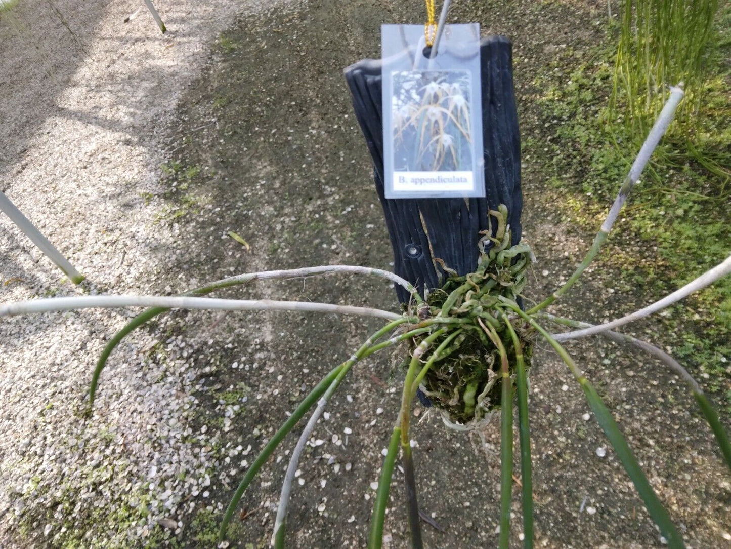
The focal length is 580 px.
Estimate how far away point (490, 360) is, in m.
0.338
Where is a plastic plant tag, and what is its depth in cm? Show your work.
Pixel: (432, 113)
Edges: (422, 25), (435, 197)
Size in the image = √((435 - 422)² + (197 - 25)²) = 172 px
True size ≈ 9.0 cm
Distance from the camera = focal length × true size / size in the image = 580 × 9.0 / 172 = 30.3 cm
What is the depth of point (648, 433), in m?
0.515
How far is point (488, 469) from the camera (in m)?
0.528
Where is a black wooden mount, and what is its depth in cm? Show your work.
Pixel: (448, 213)
Edges: (428, 288), (485, 38)
Size in the image = √((485 - 428)² + (288 - 38)²) = 256 px
True size ≈ 15.5 cm
Distance from the camera = focal length × true size / size in the image = 580 × 15.5 / 256 = 35.1 cm
